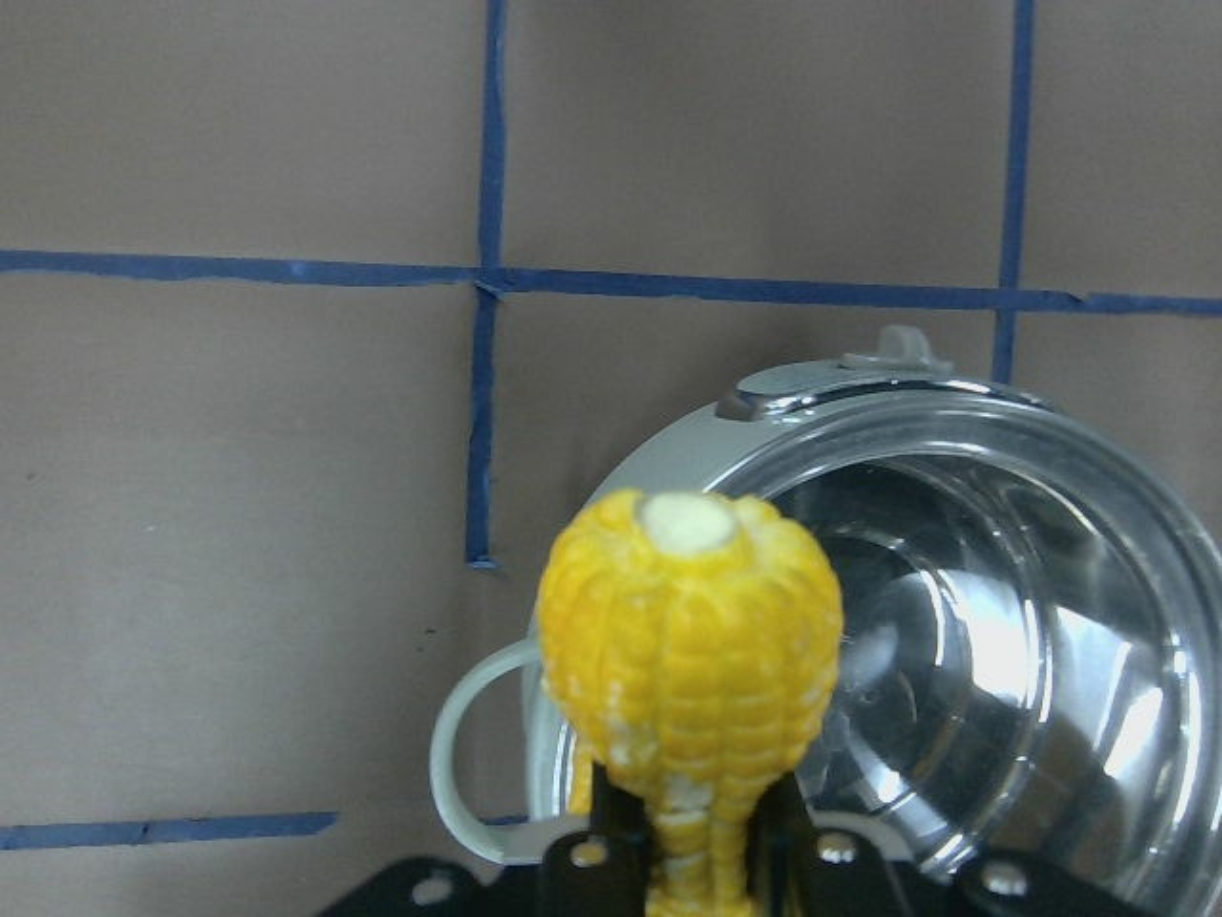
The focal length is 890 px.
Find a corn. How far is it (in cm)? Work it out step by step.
Position in the image: (690, 610)
Edges: (558, 703), (825, 703)
Apparent size = 825 - 558 = 267 px
Physical size ≈ 3.9 cm
Depth = focal length * physical size / apparent size = 890 * 3.9 / 267 = 13.0 cm
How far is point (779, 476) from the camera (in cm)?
27.2
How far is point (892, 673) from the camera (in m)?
0.39
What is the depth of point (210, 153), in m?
0.36
